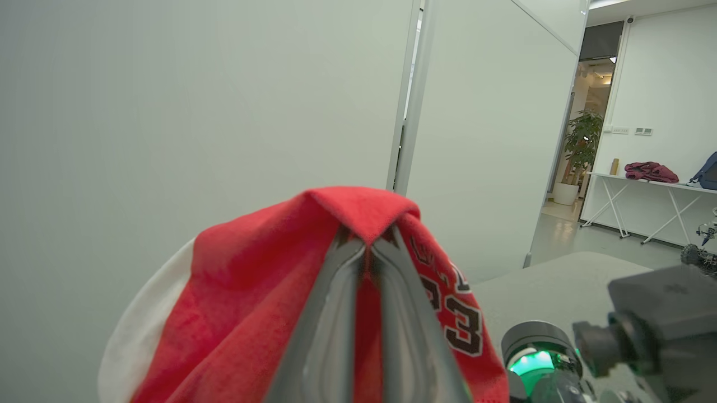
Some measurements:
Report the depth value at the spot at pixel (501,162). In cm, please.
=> Its depth is about 107.3 cm.
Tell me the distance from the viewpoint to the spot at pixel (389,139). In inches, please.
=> Somewhere near 29.8 in.
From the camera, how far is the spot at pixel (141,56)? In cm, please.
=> 42.0 cm, roughly.
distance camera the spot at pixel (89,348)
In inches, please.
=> Its depth is about 18.5 in.
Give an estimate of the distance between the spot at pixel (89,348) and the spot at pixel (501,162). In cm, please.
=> About 128.2 cm.
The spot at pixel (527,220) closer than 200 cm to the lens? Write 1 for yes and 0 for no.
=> 1
